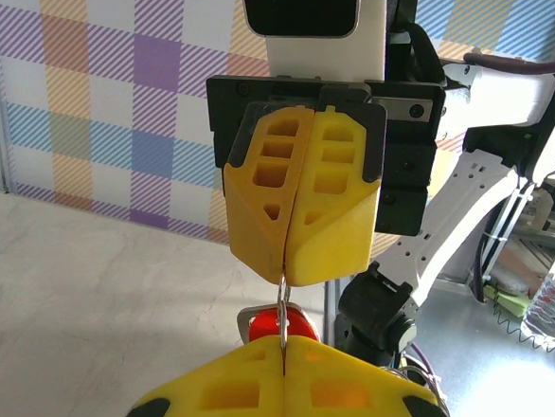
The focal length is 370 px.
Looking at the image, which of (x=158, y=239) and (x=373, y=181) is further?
(x=158, y=239)

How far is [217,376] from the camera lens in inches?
2.79

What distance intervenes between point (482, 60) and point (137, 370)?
0.481 meters

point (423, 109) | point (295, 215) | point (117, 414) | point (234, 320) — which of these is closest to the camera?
point (295, 215)

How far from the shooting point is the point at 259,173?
0.121 metres

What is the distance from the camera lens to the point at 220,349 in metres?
0.488

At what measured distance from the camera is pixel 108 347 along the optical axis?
45.7 cm

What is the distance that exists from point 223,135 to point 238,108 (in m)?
0.015

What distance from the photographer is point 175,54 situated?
682 millimetres

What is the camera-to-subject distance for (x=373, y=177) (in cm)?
11.3

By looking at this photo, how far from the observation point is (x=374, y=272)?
442 millimetres

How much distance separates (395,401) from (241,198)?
0.229 ft

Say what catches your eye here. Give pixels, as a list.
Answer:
- ring [283,312]

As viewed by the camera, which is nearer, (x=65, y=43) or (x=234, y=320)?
(x=234, y=320)

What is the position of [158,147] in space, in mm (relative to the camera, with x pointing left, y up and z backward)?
(240, 123, -757)

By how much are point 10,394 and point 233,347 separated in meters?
0.247

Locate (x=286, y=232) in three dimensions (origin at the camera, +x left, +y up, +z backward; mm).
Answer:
(-3, -7, -103)

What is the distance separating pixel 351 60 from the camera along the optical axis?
157 mm
